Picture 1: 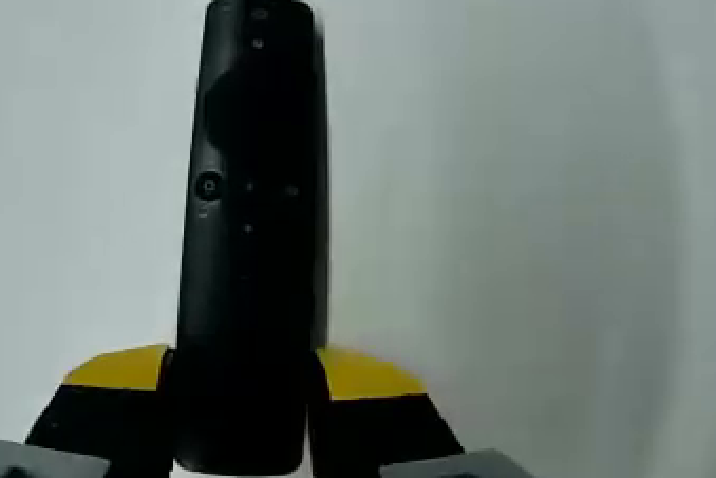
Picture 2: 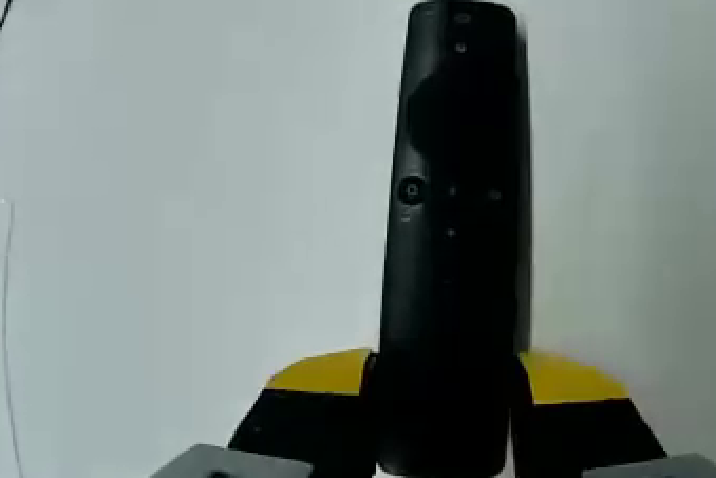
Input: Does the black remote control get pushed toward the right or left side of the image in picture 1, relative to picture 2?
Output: left
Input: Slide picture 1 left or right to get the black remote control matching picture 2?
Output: right
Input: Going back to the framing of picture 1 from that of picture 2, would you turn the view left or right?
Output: right
